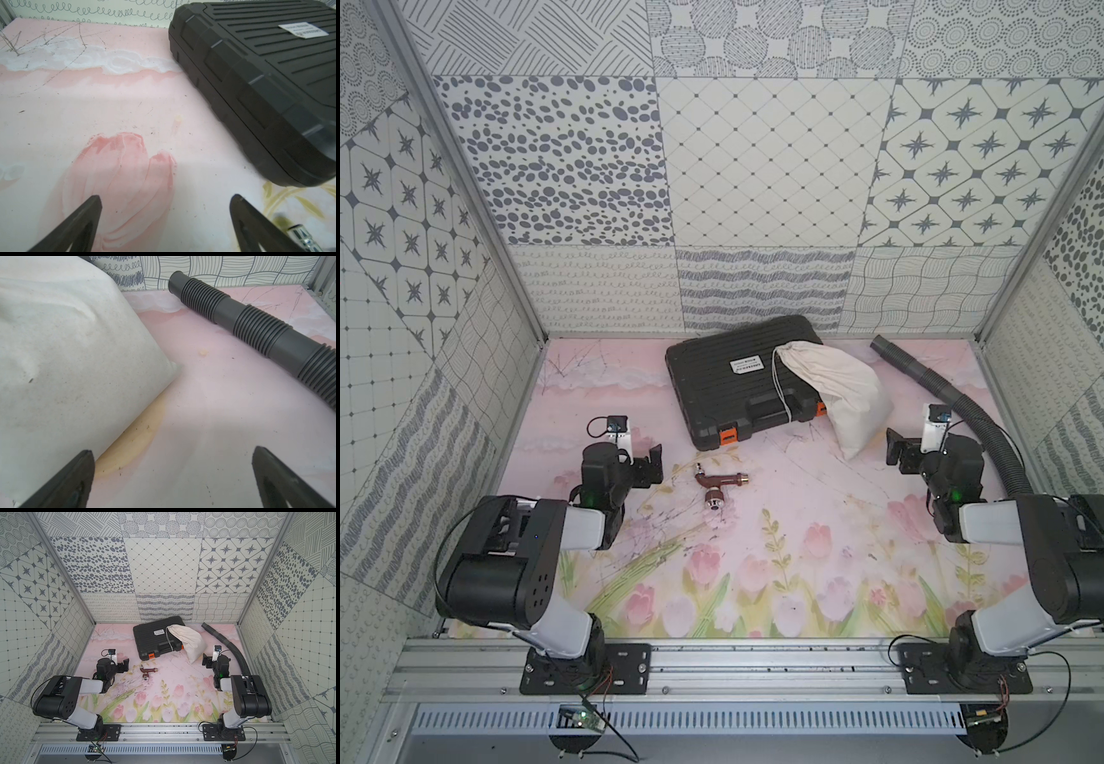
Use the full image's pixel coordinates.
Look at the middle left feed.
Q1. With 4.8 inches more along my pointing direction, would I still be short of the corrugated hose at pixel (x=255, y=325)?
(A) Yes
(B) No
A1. (A)

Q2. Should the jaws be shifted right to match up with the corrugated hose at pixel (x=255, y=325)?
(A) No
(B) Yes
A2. (B)

